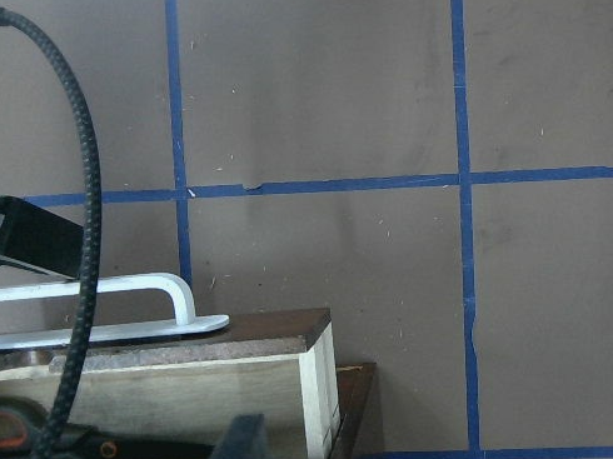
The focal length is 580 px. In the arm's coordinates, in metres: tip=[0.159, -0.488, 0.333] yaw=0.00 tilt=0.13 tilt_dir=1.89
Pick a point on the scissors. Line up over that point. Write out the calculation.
Scissors: at (83, 448)
Where the gripper would land: (429, 290)
Offset right in the picture ≈ -0.224 m
Offset up in the picture ≈ -0.083 m
Picture right, in the arm's axes = (cos(yaw), sin(yaw)) = (cos(0.00), sin(0.00)) = (1.000, 0.000)
Picture up, in the arm's axes = (-sin(yaw), cos(yaw)) = (0.000, 1.000)
Move = offset right · picture right + offset up · picture up = -0.224 · (1.000, 0.000) + (-0.083) · (0.000, 1.000) = (-0.224, -0.083) m
New position = tip + move = (0.159, -0.488) + (-0.224, -0.083) = (-0.065, -0.571) m
Distance to move = √((-0.224)² + (-0.083)²) = 0.239 m
Lined up before the move (within 0.02 m)? 0.239 ≥ 0.02, so no
